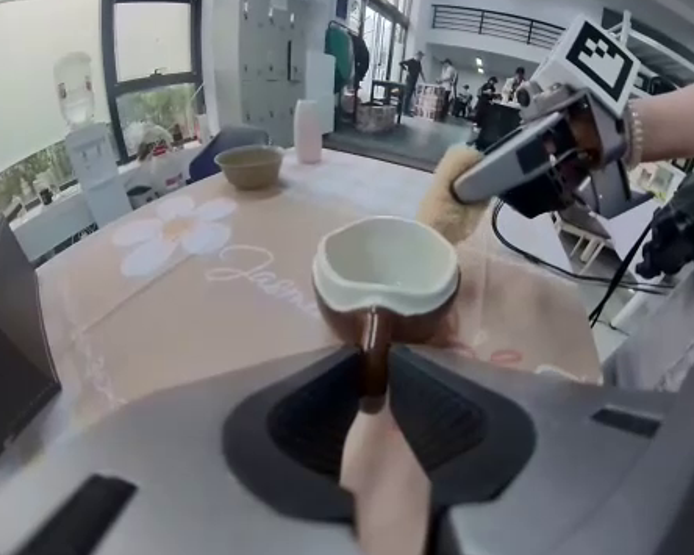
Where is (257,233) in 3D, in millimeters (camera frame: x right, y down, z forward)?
(-108, -50, 272)

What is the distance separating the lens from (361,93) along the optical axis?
3028mm

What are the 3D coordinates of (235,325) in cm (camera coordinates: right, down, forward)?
(-9.0, 4.1, 18.6)

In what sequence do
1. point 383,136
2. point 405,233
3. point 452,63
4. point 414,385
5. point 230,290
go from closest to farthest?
point 414,385
point 405,233
point 230,290
point 383,136
point 452,63

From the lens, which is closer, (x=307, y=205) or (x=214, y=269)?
(x=214, y=269)

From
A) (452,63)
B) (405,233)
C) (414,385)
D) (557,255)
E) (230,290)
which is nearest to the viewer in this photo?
(414,385)

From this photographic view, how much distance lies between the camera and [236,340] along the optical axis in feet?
0.58

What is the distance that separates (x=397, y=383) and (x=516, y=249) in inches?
10.58

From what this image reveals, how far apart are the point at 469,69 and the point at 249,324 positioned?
5532 millimetres

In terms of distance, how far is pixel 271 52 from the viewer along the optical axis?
1.57 m

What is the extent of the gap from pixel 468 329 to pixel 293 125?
277.1 cm

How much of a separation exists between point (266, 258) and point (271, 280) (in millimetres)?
33

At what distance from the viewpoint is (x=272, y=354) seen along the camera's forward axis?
0.17 m

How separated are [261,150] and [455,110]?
4645 millimetres

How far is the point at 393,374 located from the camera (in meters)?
0.10

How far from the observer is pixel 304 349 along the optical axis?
176 mm

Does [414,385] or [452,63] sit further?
[452,63]

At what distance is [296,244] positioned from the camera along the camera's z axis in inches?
10.28

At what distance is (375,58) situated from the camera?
289.0 cm

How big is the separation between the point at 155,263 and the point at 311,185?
255mm

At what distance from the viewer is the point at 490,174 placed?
0.469 feet

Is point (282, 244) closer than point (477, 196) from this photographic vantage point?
No

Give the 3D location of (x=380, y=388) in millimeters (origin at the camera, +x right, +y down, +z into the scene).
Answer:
(15, 54, 111)
